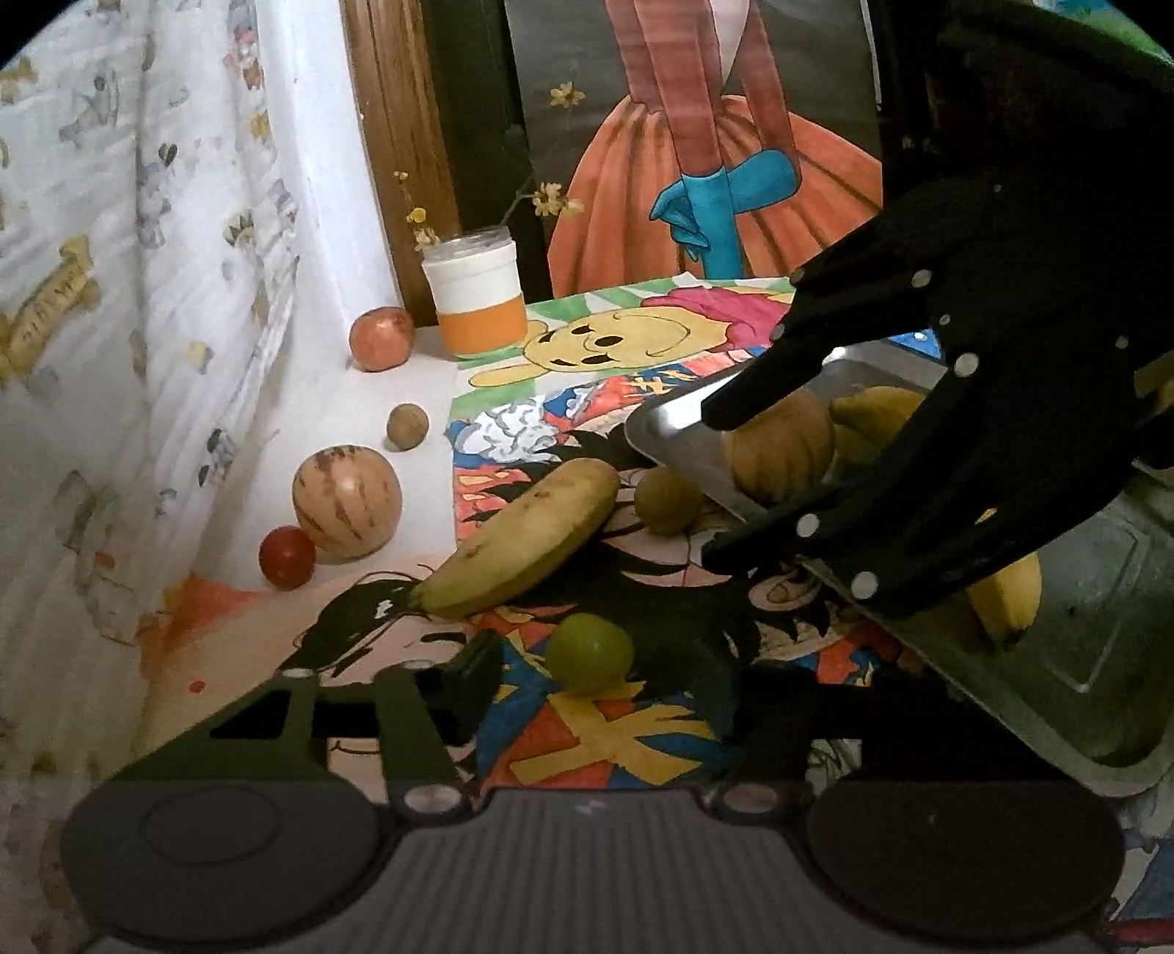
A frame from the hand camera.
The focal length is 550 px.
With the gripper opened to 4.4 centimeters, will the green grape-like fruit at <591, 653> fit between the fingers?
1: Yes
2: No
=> 1
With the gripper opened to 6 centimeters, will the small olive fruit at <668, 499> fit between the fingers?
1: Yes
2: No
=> 1
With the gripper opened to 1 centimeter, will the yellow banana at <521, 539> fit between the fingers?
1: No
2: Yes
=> 1
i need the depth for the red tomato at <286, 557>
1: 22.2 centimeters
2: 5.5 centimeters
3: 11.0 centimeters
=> 1
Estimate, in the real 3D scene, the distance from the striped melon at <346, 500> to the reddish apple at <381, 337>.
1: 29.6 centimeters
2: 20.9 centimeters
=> 1
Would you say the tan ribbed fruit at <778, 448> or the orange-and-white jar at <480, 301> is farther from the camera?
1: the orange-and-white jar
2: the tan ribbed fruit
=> 1
